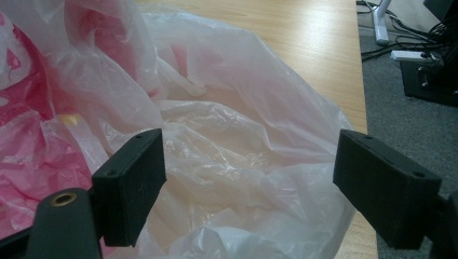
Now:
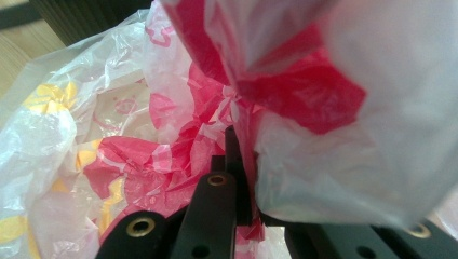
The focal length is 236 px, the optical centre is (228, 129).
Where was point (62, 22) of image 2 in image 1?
out of view
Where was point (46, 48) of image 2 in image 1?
out of view
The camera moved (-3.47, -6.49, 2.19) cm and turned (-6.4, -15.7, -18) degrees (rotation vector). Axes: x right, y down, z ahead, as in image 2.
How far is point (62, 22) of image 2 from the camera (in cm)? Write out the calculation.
In image 1: out of view, so can't triangulate
Depth by eye ≈ 21.8 cm
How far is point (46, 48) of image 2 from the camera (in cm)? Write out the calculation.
In image 1: out of view, so can't triangulate
Depth by eye ≈ 26.5 cm
